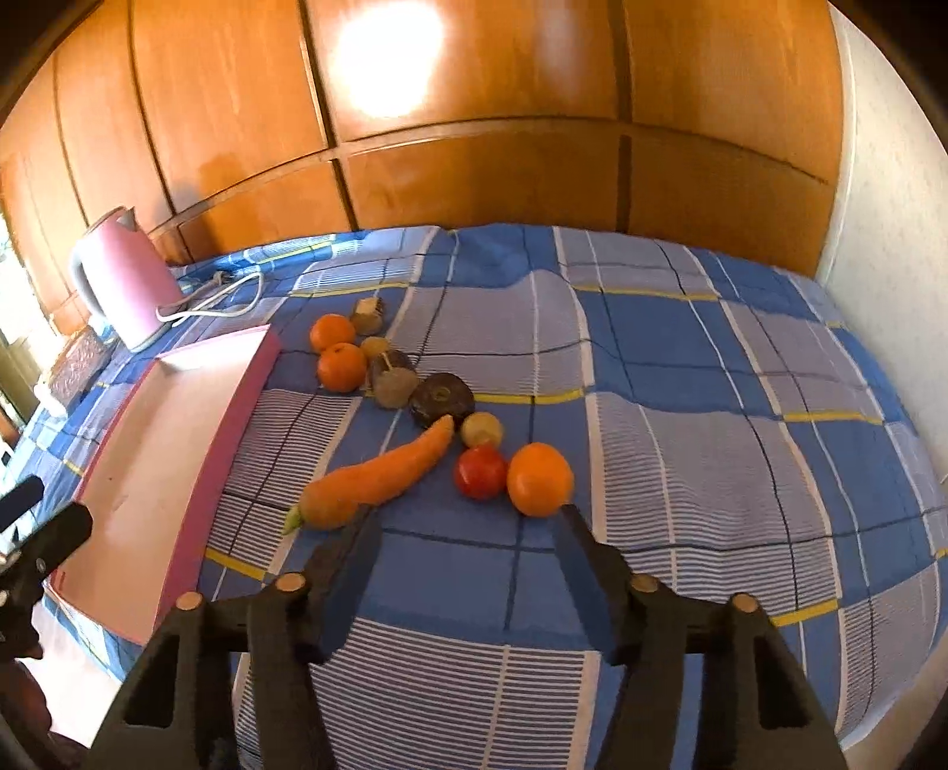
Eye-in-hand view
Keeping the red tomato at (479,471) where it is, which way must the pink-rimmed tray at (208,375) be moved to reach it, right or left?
Right.
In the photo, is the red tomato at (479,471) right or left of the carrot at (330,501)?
Right.
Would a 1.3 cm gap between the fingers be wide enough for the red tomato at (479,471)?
Nope.
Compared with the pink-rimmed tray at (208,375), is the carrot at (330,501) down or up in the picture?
Down.
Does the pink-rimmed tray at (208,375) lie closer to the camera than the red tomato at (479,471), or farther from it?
Farther.
